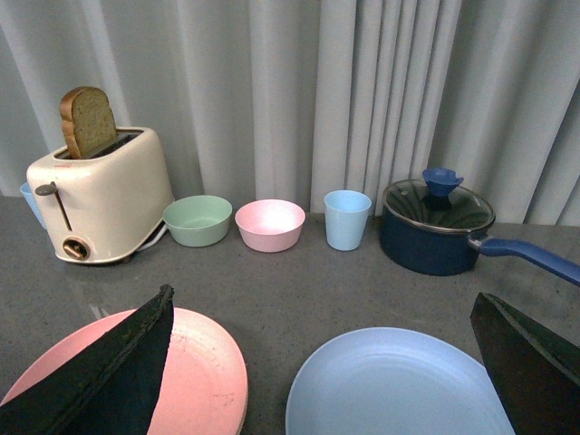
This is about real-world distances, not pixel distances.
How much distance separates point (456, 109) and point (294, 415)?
0.55 m

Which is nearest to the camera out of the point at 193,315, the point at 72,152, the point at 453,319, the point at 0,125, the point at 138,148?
the point at 193,315

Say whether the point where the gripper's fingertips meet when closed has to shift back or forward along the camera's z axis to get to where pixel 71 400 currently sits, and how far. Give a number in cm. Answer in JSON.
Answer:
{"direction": "back", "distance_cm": 4.0}

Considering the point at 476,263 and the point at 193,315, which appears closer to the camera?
the point at 193,315

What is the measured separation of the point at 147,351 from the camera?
83 mm

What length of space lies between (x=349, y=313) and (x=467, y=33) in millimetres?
462

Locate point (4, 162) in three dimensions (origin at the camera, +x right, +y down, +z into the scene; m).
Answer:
(-0.592, -0.123, 0.741)

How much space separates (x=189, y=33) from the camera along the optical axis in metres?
0.55

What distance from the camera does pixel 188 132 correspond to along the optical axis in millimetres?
684

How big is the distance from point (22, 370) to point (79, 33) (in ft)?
1.77

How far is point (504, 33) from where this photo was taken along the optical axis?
523mm

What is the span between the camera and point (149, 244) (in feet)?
2.00

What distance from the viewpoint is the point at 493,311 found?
9.1cm

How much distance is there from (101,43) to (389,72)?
0.47 m

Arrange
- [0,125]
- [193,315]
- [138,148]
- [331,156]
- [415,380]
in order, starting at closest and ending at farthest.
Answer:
[415,380], [193,315], [138,148], [331,156], [0,125]

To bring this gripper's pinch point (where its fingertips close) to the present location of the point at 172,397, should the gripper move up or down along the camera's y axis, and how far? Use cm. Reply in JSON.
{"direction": "down", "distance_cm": 15.5}

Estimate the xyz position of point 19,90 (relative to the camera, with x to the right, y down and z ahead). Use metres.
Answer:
(-0.504, -0.245, 0.665)

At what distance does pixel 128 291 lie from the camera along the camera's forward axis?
51.6cm

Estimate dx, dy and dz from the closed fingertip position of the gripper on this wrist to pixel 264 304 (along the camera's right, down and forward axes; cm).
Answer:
(-4.3, 9.1, 39.2)

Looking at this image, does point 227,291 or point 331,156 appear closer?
point 227,291

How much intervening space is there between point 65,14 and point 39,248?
1.307 feet

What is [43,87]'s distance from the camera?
62.5 centimetres

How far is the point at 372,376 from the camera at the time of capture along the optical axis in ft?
1.28

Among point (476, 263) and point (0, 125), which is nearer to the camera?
point (476, 263)

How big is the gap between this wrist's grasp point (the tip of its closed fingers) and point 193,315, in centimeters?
35.4

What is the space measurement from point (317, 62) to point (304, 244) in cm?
30.0

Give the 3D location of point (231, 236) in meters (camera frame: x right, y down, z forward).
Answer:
(-0.104, 0.025, 0.641)
